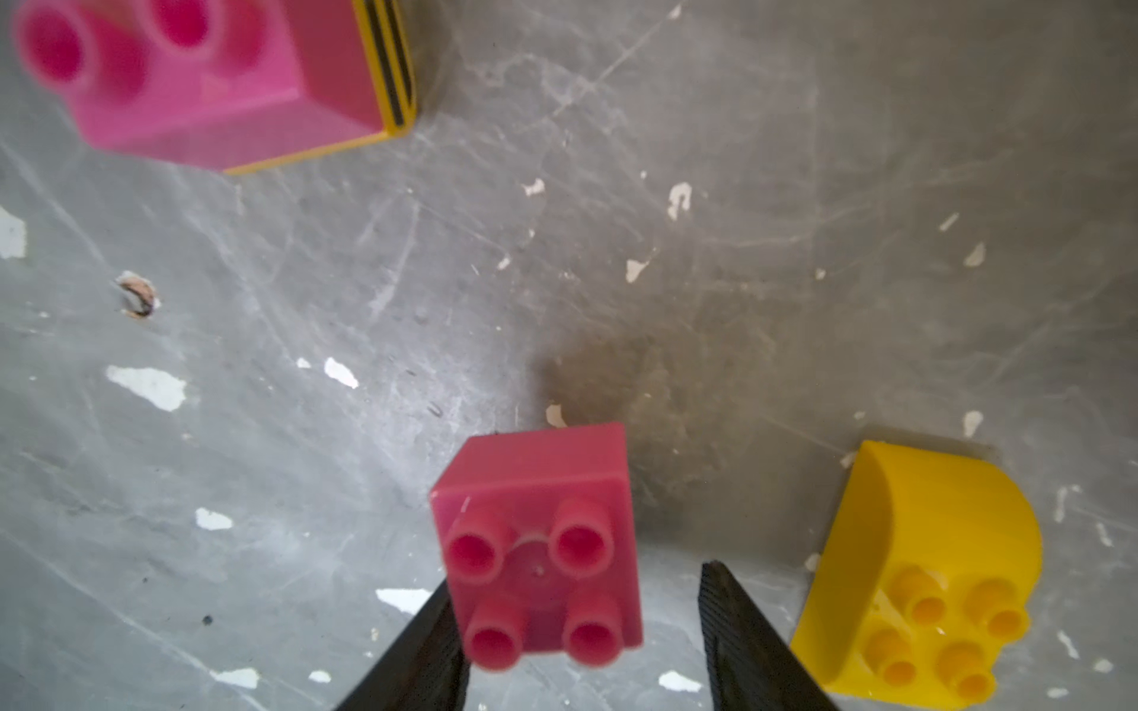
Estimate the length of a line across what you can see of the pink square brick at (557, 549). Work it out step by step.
True size ≈ 3.1 cm
Edges: (444, 560), (634, 542)
Size in pixels = sqrt((634 - 444)^2 + (560 - 542)^2) = 191 px
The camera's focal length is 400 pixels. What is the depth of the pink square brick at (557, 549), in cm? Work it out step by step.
Distance from the camera = focal length * true size / size in pixels = 400 * 3.1 / 191 = 6.5 cm
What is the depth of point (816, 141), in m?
0.085
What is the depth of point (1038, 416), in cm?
9.8
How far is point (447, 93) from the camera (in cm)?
8.5
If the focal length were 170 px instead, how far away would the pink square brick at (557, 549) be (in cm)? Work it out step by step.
Distance from the camera = focal length * true size / size in pixels = 170 * 3.1 / 191 = 2.8 cm
